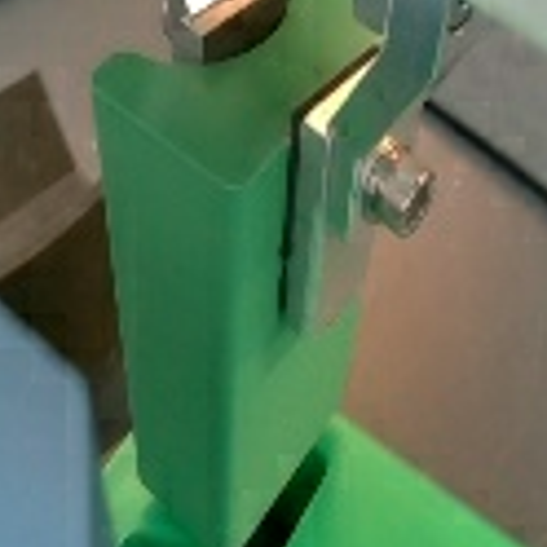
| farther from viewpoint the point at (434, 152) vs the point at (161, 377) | The point at (434, 152) |
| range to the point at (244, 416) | 15 cm |
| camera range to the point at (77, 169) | 35 cm |
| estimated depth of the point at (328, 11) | 14 cm |
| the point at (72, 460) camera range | 9 cm |
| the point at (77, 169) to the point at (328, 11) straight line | 23 cm |
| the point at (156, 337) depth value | 15 cm |
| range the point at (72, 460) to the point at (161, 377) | 7 cm |
